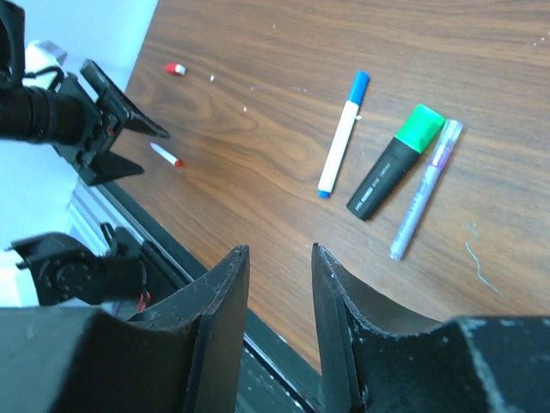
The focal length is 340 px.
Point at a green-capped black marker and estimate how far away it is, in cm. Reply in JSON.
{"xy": [423, 125], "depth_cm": 26.9}
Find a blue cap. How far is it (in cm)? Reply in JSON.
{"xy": [362, 79], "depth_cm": 31.5}
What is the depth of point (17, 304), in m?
0.343
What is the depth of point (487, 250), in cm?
24.6
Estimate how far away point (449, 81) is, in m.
0.277
